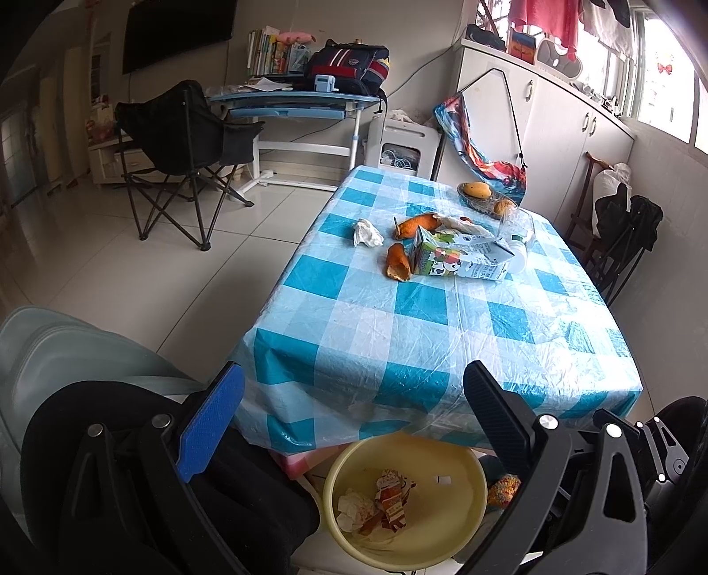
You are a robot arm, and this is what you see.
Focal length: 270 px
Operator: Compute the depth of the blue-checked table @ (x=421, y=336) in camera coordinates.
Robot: 236mm
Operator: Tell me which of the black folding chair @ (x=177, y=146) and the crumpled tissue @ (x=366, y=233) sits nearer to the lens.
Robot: The crumpled tissue
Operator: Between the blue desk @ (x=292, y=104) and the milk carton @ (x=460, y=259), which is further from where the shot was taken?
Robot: The blue desk
